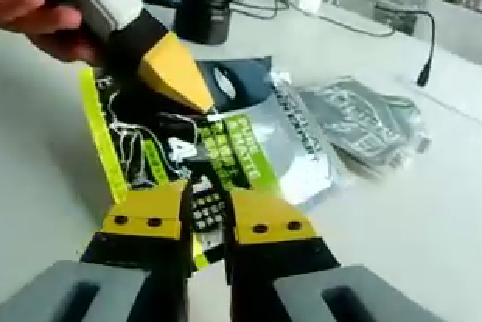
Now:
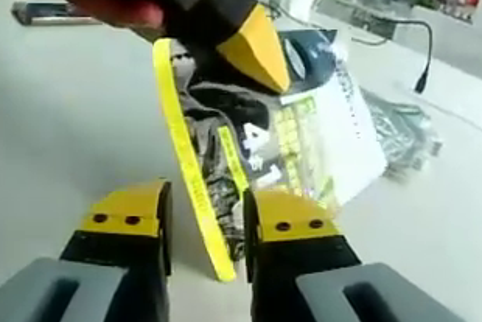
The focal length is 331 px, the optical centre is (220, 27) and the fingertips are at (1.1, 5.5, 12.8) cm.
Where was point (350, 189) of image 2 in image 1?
[303, 193]
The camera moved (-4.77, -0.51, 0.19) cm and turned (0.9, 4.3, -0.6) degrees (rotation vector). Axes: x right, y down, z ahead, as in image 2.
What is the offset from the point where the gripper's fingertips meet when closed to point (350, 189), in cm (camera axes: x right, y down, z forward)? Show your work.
Same point in image 1: (303, 193)
Lens distortion: too large to triangulate
Depth ≈ 18.2 cm
Right of the camera ≈ 8.4 cm
Down from the camera ≈ 10.3 cm
From the fingertips = (right, down, depth) - fingertips = (8.4, 10.3, 18.2) - (1.1, 5.5, 12.8) = (7.3, 4.8, 5.4) cm
Would the fingertips close on that exact spot? no
